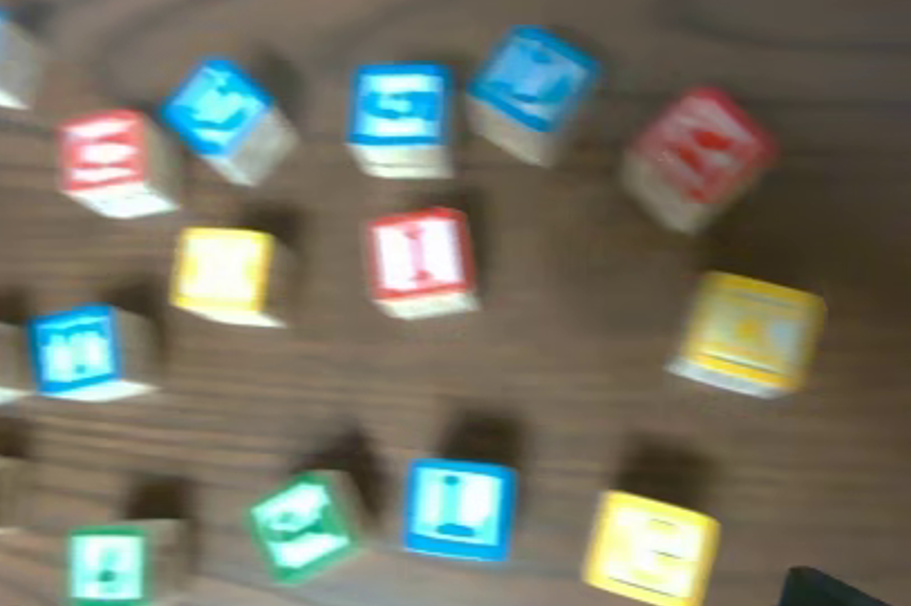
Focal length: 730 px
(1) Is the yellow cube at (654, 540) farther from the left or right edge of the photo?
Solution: left
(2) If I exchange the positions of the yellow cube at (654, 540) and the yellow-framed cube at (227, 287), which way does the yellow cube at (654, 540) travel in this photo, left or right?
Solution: left
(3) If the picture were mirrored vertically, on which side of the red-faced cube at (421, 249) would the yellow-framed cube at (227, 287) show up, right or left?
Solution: left
